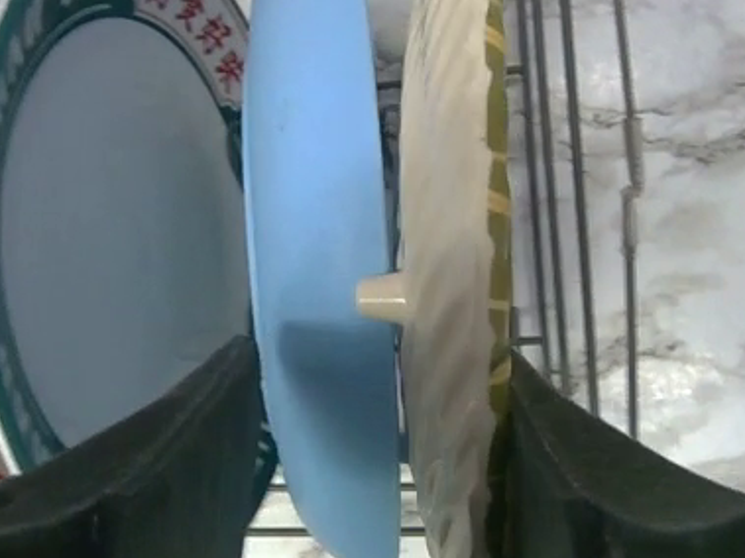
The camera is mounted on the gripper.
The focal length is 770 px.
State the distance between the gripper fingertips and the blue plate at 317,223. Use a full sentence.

The blue plate at 317,223 lies roughly 26 millimetres from the fingertips.

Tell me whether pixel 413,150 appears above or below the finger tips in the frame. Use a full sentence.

In the frame, pixel 413,150 is above the finger tips.

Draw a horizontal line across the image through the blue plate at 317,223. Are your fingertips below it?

Yes.

